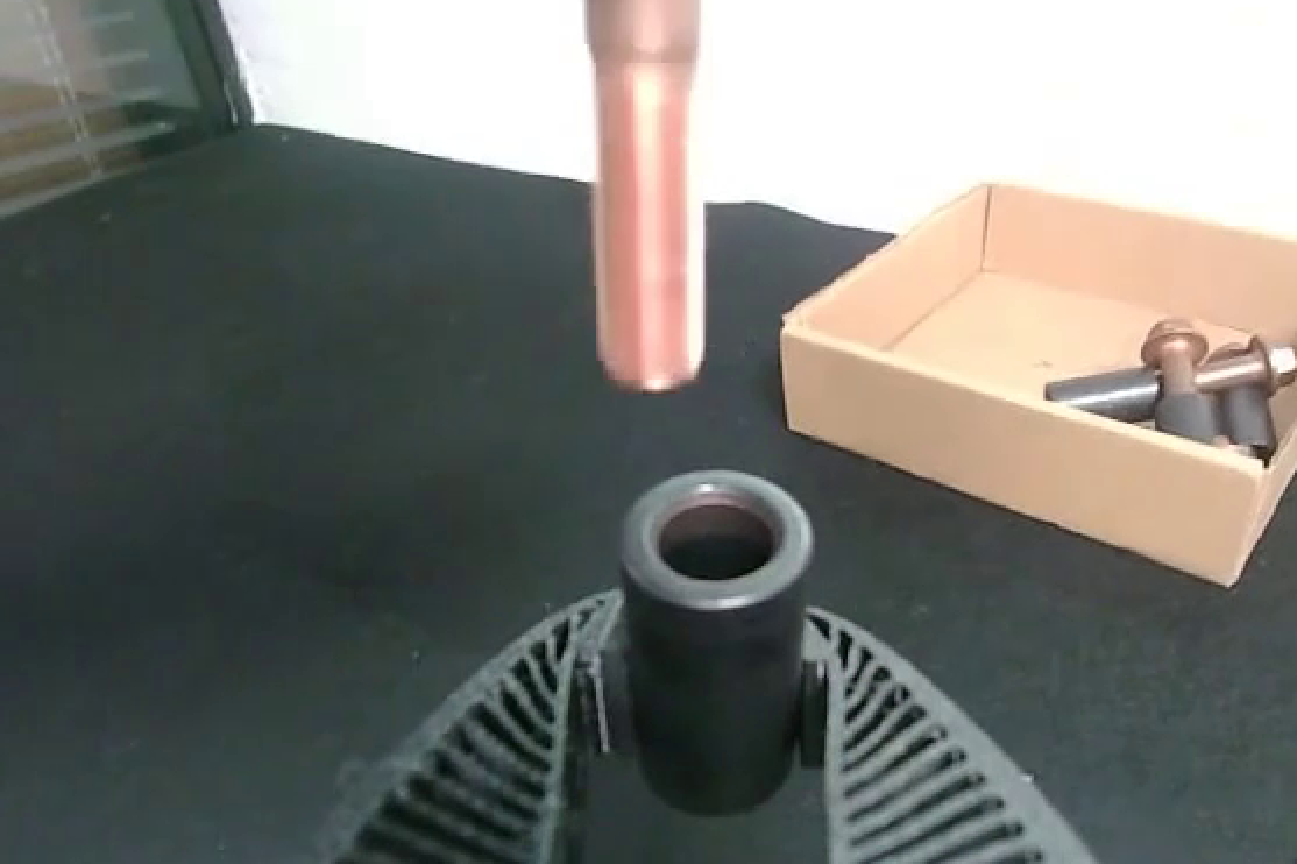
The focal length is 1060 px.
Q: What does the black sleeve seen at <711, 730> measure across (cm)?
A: 2.4 centimeters
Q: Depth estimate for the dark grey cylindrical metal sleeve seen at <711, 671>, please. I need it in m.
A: 0.107 meters
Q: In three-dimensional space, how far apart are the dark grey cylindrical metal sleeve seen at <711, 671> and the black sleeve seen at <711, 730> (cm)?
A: 1.0 centimeters
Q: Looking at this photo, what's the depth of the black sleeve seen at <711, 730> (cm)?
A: 11.4 centimeters
